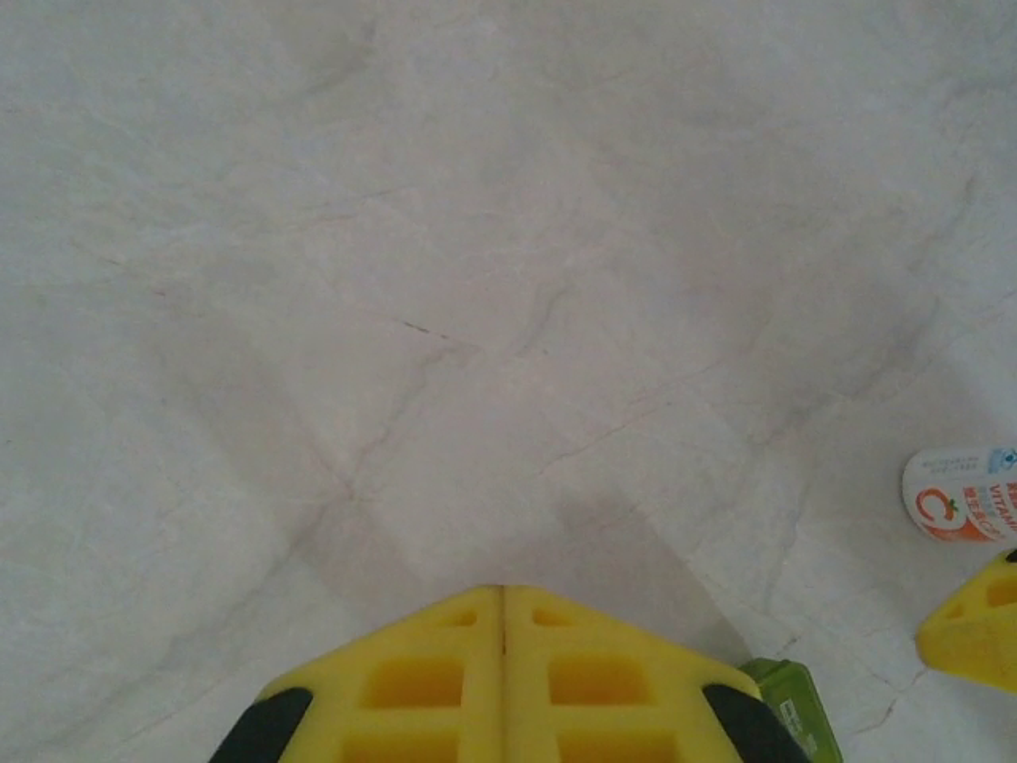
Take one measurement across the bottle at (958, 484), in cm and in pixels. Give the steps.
Real span ≈ 4.1 cm
Edge pixels: (958, 449), (958, 539)
Span in pixels = 539 − 449 = 90 px
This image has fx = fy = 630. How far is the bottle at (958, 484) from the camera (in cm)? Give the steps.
Depth = focal length × real span / span in pixels = 630 × 4.1 / 90 = 28.7 cm
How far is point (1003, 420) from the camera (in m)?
0.32
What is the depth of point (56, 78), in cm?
22.6
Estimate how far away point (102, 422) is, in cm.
20.4
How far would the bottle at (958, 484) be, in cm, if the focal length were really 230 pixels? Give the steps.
Depth = focal length × real span / span in pixels = 230 × 4.1 / 90 = 10.5 cm
